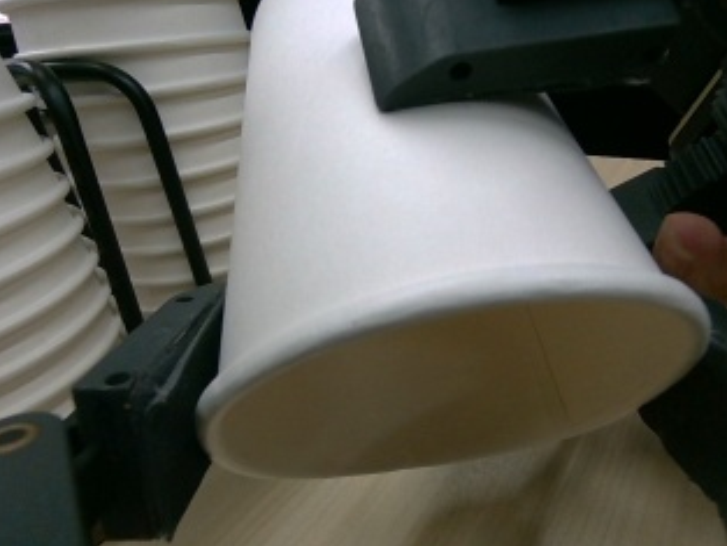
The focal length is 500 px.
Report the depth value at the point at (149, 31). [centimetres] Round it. Around 17 cm
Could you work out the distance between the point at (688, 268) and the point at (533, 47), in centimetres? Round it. Around 7 cm
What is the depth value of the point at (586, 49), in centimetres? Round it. Around 7 cm
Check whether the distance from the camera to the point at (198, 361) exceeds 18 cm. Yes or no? No
